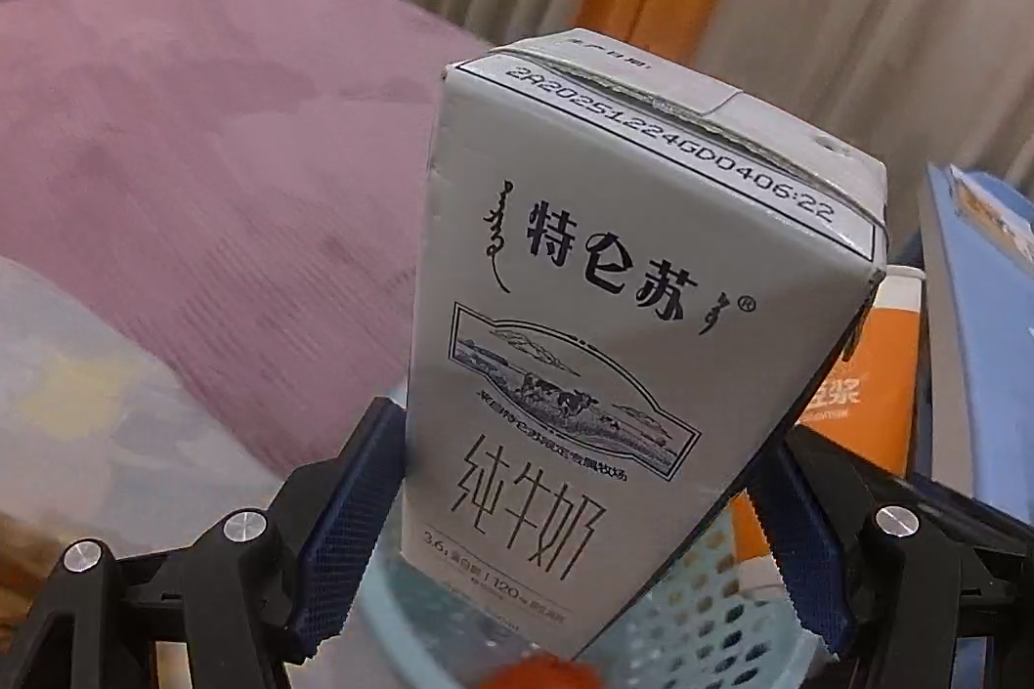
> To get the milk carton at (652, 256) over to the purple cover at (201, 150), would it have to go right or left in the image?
Left
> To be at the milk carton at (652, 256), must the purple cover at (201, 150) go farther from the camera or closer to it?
Closer
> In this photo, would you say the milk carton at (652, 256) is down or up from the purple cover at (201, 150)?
Down
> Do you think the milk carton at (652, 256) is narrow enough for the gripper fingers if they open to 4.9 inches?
Yes
